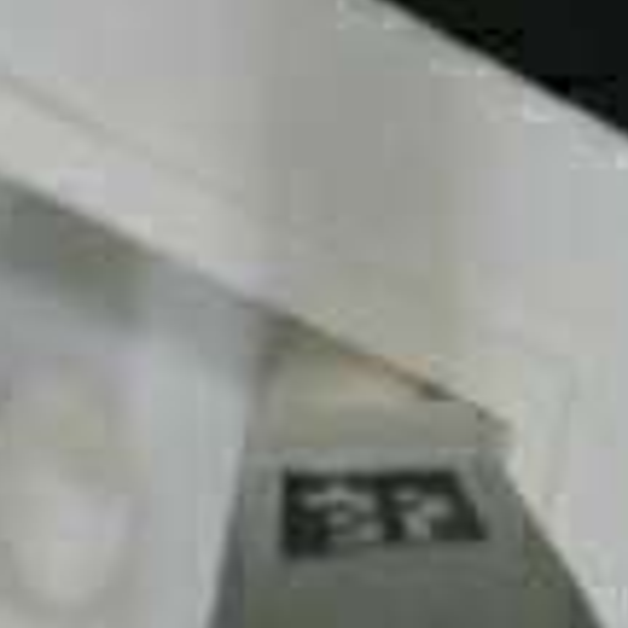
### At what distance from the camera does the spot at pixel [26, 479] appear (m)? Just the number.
0.132

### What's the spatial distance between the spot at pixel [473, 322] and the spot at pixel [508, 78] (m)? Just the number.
0.020

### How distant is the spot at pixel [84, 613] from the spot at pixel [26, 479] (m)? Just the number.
0.014

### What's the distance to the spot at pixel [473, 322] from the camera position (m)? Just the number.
0.131

